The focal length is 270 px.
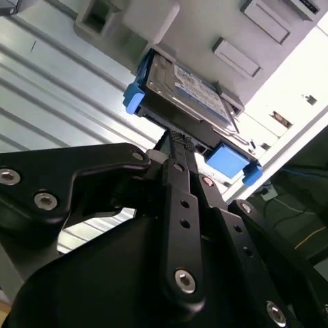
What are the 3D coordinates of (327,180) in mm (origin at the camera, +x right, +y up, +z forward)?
(787, -81, 1311)

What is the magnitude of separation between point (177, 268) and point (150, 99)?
0.135 meters

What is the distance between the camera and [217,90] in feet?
1.008

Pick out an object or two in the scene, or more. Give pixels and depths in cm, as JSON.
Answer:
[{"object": "disk", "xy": [186, 85], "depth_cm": 24.0}]

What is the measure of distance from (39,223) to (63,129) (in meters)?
0.328

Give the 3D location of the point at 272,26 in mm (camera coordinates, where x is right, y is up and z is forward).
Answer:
(112, 143, 281)

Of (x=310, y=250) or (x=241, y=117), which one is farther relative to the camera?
(x=310, y=250)

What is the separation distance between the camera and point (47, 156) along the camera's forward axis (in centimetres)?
8.5

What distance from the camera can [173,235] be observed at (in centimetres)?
7.6

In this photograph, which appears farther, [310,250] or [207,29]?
[310,250]

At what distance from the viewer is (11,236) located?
0.221 ft

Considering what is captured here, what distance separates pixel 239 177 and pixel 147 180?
1.030 ft

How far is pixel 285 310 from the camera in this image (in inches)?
2.68

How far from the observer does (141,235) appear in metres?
0.082

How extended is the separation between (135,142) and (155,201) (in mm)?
282

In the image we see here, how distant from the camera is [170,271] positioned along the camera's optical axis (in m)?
0.064

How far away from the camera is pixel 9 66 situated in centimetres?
32.5

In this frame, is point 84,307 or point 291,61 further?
point 291,61
